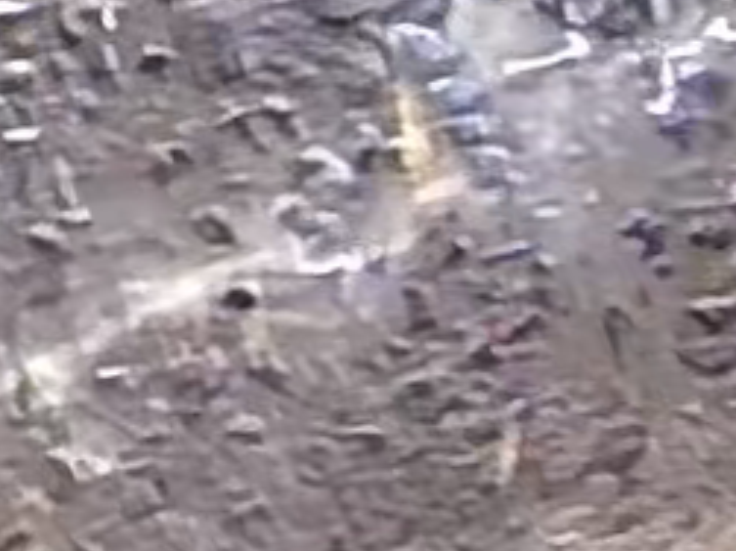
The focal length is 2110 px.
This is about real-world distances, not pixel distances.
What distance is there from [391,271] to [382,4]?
142mm

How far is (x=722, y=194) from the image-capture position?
1024mm

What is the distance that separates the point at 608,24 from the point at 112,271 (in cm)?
27.3

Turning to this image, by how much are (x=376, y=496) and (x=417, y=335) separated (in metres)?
0.082

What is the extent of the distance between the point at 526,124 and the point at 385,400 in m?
0.158

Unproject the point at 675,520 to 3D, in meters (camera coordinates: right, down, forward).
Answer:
(0.138, 0.110, 0.958)

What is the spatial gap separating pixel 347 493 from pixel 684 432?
15.7 cm

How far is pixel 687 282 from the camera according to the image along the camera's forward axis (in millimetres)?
1007

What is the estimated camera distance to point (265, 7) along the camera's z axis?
40.52 inches

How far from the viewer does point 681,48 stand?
1.046m

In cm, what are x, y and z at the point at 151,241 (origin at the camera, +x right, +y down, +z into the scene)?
(-10.2, -1.6, 98.9)

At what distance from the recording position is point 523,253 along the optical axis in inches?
39.35

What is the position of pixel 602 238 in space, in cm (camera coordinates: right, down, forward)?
(11.0, -1.7, 100.8)

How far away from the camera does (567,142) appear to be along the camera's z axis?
1032 mm

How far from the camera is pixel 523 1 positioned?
1.053m

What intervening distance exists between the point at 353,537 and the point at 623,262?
0.614ft

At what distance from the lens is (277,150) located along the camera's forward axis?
100.3 centimetres

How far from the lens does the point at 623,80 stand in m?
1.041
